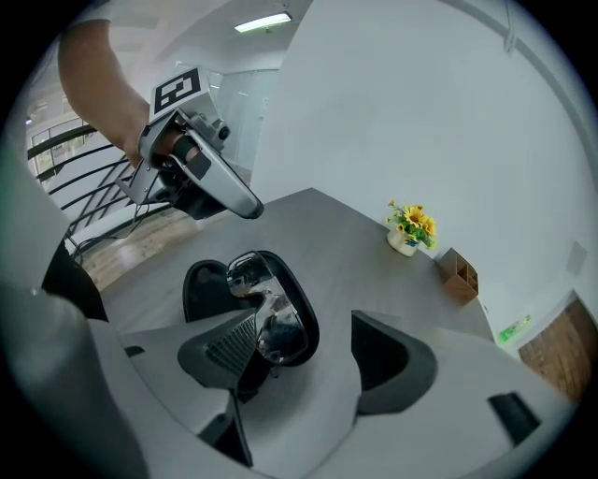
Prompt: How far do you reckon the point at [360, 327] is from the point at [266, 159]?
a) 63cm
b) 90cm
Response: b

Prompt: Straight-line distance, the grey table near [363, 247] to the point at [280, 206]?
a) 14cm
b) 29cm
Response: b

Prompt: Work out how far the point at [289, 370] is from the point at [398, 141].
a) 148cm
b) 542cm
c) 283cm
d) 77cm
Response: d

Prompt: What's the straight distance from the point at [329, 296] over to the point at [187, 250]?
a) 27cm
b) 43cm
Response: a

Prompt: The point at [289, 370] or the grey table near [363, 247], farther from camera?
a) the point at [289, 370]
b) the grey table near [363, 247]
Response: b

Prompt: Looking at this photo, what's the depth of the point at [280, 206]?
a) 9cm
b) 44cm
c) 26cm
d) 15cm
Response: b

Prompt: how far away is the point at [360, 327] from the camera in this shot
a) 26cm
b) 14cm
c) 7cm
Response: c

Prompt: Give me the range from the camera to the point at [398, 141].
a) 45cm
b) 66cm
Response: a

